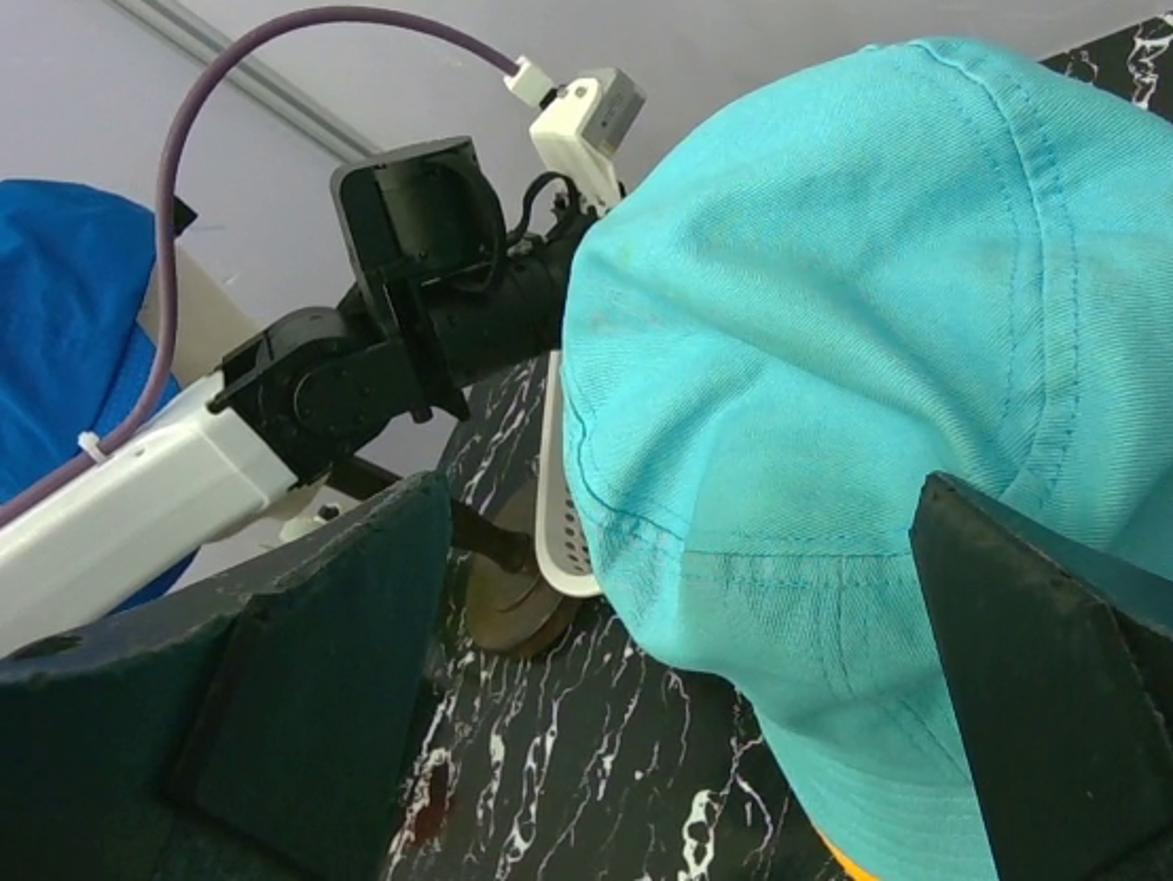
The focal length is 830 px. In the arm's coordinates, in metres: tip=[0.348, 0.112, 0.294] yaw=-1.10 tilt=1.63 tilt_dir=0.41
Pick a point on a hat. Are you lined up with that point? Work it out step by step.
Hat: pixel (926, 257)
Going straight down, the gripper lands at: (787, 563)
Gap right in the image: about 0.052 m
Gap up in the image: about 0.040 m
Image right, in the arm's axes = (cos(yaw), sin(yaw)) = (cos(-1.10), sin(-1.10)) = (0.454, -0.891)
Image up, in the arm's axes = (-sin(yaw), cos(yaw)) = (0.891, 0.454)
Move = gap right * image right + gap up * image up = 0.052 * (0.454, -0.891) + 0.040 * (0.891, 0.454) = (0.059, -0.028) m
New position = tip + move = (0.348, 0.112) + (0.059, -0.028) = (0.407, 0.084) m
Distance to move = sqrt(0.059^2 + (-0.028)^2) = 0.065 m
Lined up (within 0.02 m)? 0.065 >= 0.02, so no
